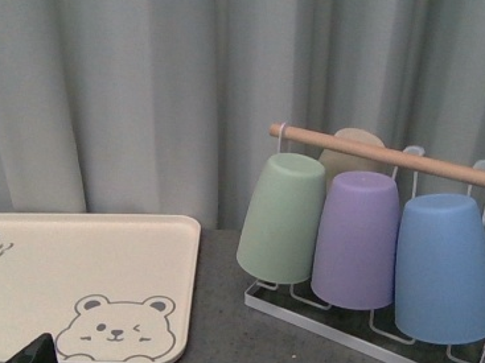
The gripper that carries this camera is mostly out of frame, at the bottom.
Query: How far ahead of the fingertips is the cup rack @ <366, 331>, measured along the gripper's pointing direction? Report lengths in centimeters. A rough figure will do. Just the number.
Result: 31
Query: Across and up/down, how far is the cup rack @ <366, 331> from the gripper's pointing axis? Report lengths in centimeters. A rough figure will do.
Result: right 13; down 26
